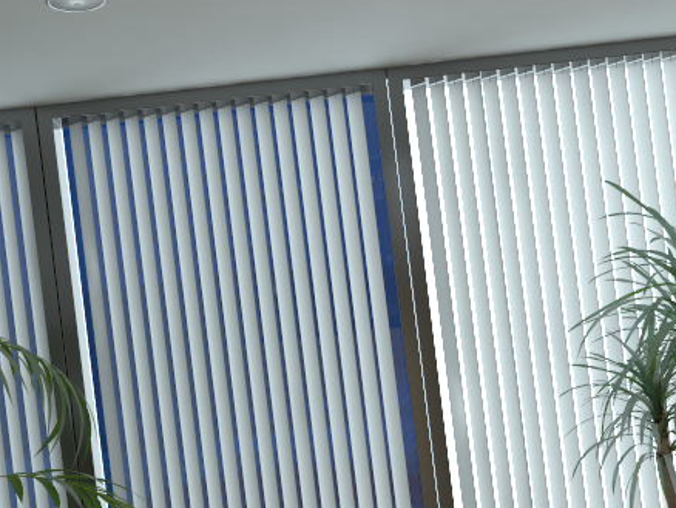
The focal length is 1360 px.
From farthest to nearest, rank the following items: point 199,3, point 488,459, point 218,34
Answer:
point 488,459 > point 218,34 > point 199,3

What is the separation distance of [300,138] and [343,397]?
1161 millimetres

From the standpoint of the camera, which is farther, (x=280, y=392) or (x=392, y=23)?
(x=280, y=392)

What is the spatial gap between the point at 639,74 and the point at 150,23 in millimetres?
2215

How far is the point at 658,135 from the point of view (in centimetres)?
612

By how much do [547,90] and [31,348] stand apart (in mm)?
2548

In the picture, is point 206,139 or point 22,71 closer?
point 22,71

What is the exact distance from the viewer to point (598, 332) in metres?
5.97

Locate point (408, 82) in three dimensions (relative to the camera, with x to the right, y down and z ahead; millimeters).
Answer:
(314, -743, 6131)

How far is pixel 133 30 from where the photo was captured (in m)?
5.29

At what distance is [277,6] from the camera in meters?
5.20

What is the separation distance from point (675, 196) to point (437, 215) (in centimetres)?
106

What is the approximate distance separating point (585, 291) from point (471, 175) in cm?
72

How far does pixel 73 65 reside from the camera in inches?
222

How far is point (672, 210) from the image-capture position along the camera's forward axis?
605 centimetres

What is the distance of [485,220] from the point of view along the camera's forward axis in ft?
20.0

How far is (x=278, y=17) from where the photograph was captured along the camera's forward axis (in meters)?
5.32

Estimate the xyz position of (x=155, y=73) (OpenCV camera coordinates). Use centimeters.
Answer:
(-74, -73, 585)

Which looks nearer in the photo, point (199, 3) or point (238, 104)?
point (199, 3)

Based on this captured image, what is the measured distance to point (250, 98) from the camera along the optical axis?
612 cm

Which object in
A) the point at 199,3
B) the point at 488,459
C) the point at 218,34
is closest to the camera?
the point at 199,3

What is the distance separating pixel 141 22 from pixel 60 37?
12.6 inches

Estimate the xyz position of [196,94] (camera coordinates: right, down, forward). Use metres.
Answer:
(-0.60, -0.67, 6.11)
